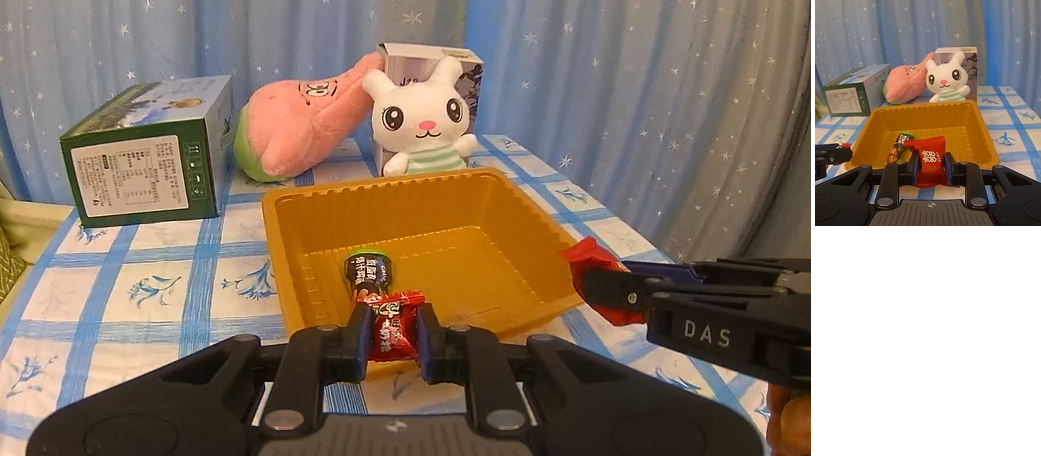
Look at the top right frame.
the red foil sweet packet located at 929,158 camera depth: 13 centimeters
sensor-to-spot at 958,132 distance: 40 centimeters
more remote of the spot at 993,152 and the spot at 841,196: The spot at 993,152
